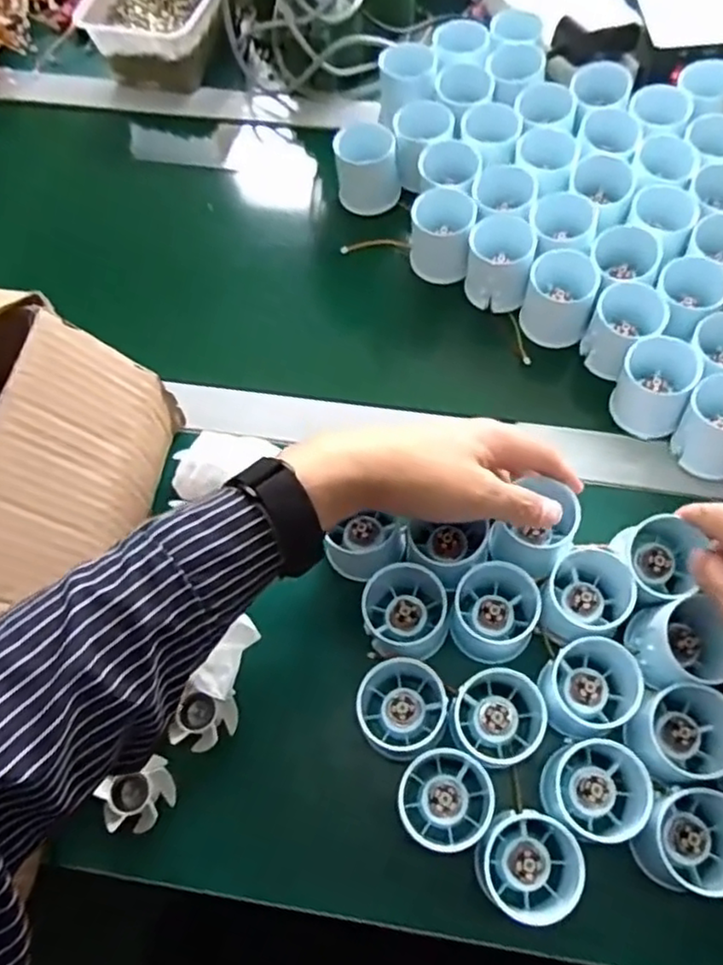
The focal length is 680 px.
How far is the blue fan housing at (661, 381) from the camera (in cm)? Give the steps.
Endpoints: (677, 339), (629, 435)
True span ≈ 7.8 cm
Span in the image = √((677 - 629)² + (435 - 339)²) = 107 px
Distance = focal length · true span / span in the image = 680 · 7.8 / 107 = 49.6 cm
